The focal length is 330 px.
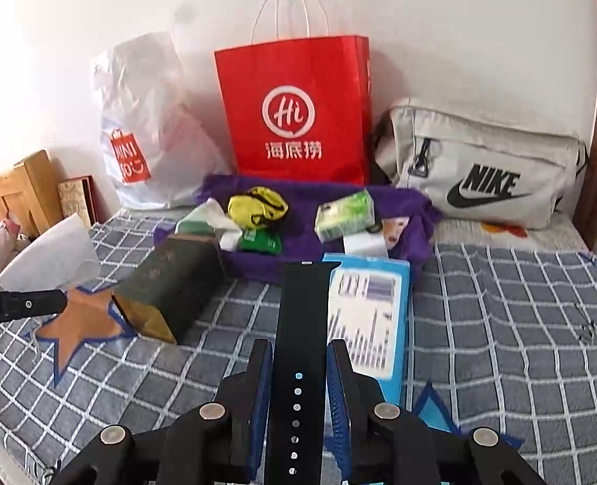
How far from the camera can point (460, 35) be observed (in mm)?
432

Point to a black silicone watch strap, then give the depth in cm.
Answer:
[297,382], 10.8 cm

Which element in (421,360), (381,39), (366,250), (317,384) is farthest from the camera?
(381,39)

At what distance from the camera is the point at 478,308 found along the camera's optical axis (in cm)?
31.4

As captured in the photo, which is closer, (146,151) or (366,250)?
(366,250)

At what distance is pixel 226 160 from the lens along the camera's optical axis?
59.6 centimetres

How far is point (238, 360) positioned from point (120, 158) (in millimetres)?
430

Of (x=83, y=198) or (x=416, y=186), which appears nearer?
(x=416, y=186)

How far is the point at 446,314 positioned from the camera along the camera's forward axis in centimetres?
32.1

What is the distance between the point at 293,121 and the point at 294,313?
0.42 metres

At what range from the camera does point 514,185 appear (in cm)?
41.0

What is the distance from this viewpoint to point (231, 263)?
1.275ft

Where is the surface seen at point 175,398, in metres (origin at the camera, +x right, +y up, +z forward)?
(-0.117, -0.144, 0.265)

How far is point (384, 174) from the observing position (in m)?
0.54

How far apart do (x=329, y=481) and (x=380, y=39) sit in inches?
24.32

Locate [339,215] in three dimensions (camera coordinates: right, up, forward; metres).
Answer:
(0.051, 0.033, 0.402)

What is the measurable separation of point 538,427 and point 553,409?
30 millimetres

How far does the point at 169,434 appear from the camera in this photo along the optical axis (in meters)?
0.06
